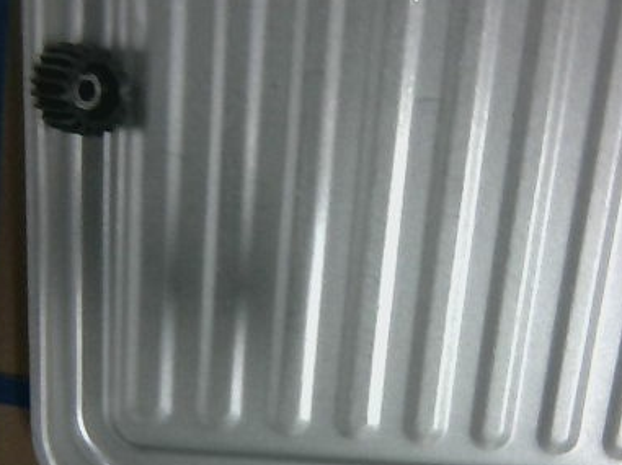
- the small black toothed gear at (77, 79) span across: 2 centimeters
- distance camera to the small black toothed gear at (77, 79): 18 centimeters
